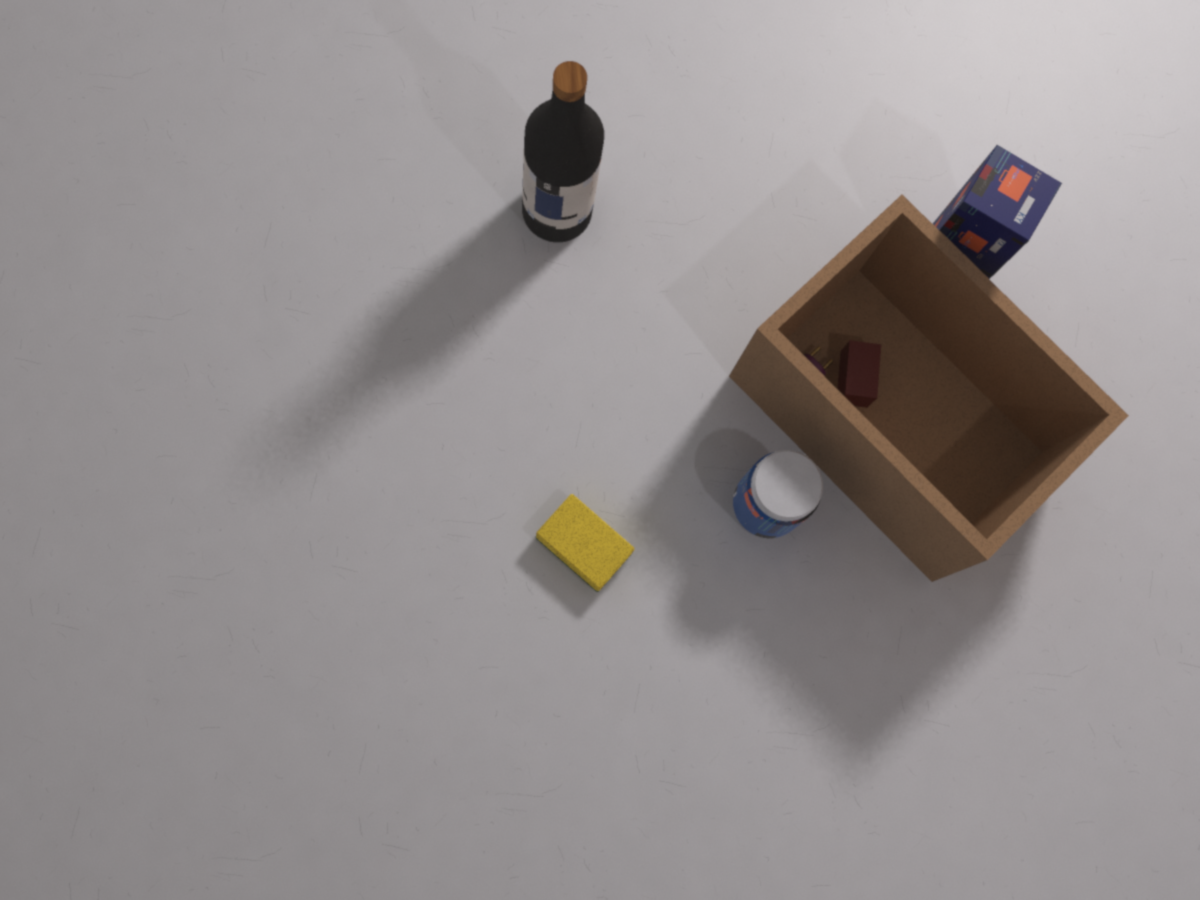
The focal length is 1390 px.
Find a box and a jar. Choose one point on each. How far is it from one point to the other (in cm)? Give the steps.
Box: pixel (997, 210), depth ≈ 128.5 cm
Jar: pixel (778, 494), depth ≈ 133.0 cm
Difference across the image ≈ 33.0 cm
Depth difference = 133.0 - 128.5 = 4.5 cm
Straight-line distance = √(difference across the image² + depth difference²) = √(33.0² + 4.5²) = 33.3 cm
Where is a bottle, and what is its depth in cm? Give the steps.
Location: (562, 159)
Edge pixels: (524, 145), (601, 157)
Size in the image = √((601 - 524)² + (157 - 145)²) = 78 px
Actual size ≈ 7.3 cm
Distance from the camera = focal length × actual size / size in the image = 1390 × 7.3 / 78 = 130.1 cm
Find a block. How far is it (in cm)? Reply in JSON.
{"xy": [859, 372], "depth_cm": 143.1}
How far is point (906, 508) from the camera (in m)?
1.34
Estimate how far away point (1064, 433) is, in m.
1.40
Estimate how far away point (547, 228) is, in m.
1.45
